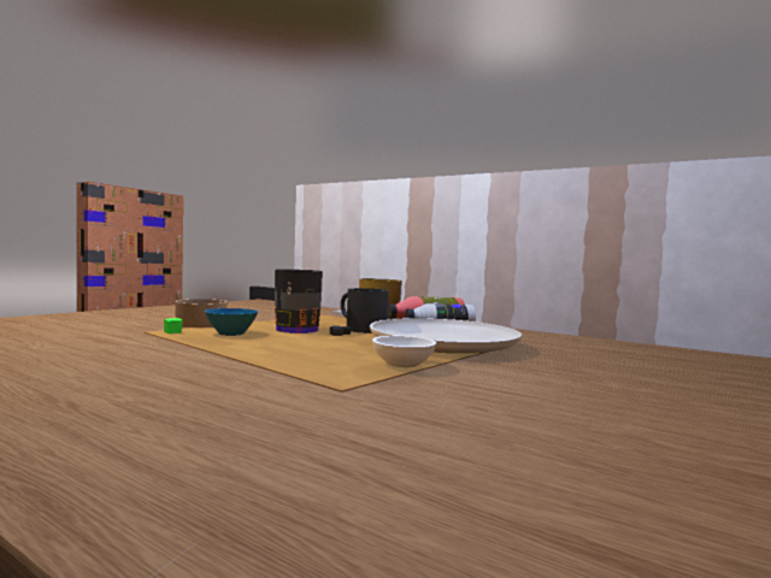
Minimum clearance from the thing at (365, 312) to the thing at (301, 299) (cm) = 5
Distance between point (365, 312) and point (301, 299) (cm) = 12
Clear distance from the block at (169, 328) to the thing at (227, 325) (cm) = 4
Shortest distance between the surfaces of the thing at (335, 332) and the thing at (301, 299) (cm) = 3
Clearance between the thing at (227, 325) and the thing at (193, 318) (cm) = 4
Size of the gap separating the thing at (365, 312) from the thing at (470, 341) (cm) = 1
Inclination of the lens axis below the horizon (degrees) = 4
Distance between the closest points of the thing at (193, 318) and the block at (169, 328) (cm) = 4
